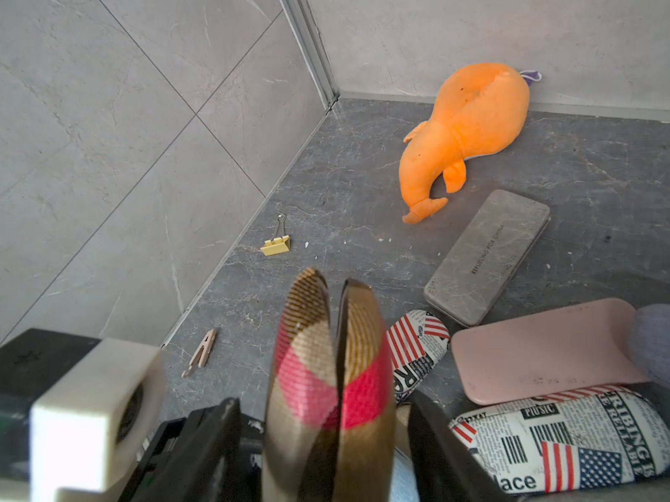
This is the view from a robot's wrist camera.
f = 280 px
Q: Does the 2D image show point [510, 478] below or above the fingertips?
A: below
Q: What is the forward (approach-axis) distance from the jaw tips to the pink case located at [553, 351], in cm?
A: roughly 13.8 centimetres
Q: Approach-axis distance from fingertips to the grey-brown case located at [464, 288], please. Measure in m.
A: roughly 0.210 metres
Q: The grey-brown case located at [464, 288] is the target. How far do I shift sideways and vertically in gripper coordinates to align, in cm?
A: 15.5 centimetres to the right, then 9.2 centimetres down
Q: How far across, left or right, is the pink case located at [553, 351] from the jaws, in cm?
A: 21.3 centimetres to the right
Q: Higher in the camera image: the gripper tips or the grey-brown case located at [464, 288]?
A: the grey-brown case located at [464, 288]
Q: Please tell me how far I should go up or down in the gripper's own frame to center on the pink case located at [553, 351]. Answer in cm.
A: 11.0 centimetres down
